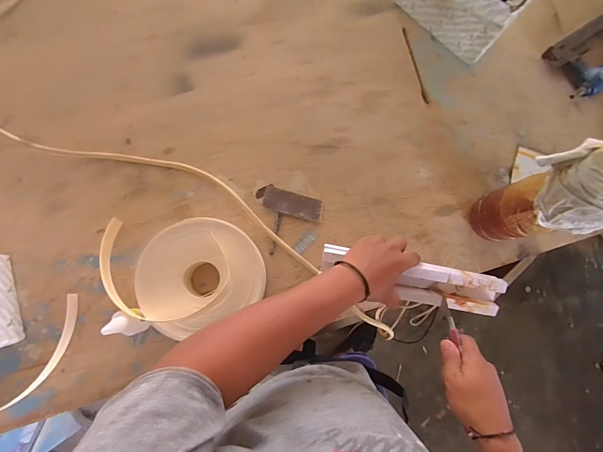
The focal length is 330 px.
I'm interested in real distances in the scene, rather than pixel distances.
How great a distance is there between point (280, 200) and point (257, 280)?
0.141 m

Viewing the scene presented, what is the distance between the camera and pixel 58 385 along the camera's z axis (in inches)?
19.53

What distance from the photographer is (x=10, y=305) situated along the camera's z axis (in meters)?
0.485

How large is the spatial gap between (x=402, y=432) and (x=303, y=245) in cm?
29.9

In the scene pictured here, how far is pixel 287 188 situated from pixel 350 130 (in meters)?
0.152

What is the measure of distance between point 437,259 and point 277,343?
1.123ft

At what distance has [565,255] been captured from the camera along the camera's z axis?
4.594 feet

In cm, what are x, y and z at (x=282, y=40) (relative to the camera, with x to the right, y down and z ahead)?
(-3.0, -32.4, 59.5)

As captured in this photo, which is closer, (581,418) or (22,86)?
(22,86)

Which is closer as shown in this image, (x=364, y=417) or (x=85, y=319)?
(x=364, y=417)

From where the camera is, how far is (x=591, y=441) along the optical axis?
1.290 meters

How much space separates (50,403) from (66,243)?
23.2 centimetres

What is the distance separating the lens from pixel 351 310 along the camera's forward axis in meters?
0.522

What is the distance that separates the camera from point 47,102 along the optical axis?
0.563 meters

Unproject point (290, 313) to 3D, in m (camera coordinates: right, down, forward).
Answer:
(-0.010, 0.095, 0.350)

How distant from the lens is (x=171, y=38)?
1.938 feet

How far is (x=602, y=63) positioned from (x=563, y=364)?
1353 mm

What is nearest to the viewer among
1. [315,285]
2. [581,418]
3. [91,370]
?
[315,285]

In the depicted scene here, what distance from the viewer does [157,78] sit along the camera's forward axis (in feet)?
1.893

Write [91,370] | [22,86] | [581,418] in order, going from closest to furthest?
[91,370] < [22,86] < [581,418]

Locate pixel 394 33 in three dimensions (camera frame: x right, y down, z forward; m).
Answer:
(0.174, -0.353, 0.609)

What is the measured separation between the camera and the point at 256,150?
22.36 inches

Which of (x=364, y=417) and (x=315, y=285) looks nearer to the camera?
(x=364, y=417)
